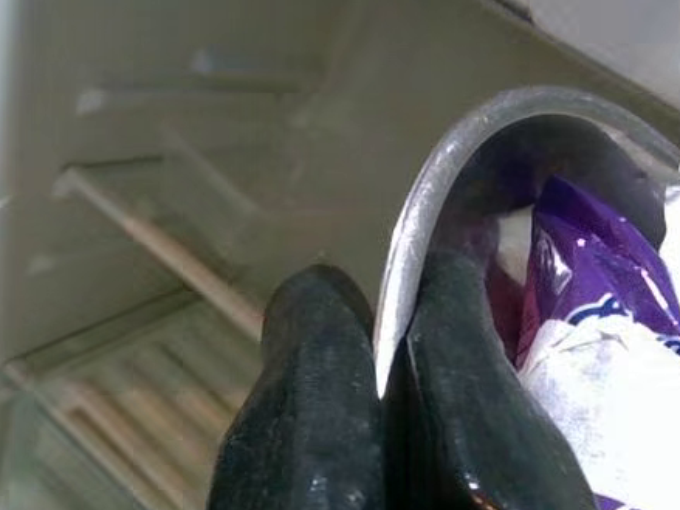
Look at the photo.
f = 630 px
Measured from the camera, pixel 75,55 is 35.9 centimeters away.
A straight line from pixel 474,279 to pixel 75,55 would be 34.0 centimeters long.
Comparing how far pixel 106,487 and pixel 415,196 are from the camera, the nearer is pixel 415,196.
